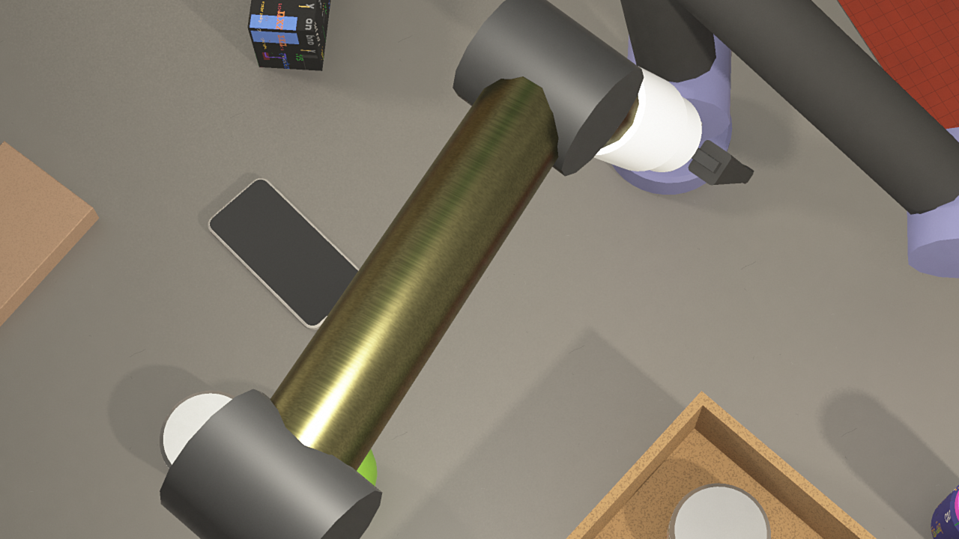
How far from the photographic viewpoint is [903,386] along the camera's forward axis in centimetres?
154.1

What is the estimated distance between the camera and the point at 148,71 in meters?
1.67

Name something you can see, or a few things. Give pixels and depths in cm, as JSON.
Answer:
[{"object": "phone", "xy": [284, 251], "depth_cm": 158.8}]

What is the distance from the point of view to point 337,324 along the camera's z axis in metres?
0.93

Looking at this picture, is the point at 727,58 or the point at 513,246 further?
the point at 513,246

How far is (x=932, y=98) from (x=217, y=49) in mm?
1146

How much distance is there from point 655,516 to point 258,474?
2.256 ft

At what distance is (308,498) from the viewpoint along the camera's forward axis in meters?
0.87

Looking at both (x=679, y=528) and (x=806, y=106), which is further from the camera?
(x=679, y=528)

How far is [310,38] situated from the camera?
1.60 m

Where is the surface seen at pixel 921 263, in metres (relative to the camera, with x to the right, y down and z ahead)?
(0.361, -0.005, 1.422)

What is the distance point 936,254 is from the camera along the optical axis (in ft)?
4.60

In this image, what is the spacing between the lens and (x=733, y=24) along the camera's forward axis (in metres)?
1.29

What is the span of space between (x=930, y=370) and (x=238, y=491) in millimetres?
851

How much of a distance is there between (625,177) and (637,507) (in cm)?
30.8

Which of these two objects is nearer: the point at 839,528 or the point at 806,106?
the point at 806,106

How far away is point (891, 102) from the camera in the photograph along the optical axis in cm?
134.2

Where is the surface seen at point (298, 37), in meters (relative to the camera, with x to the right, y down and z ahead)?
(-0.166, -0.213, 1.603)
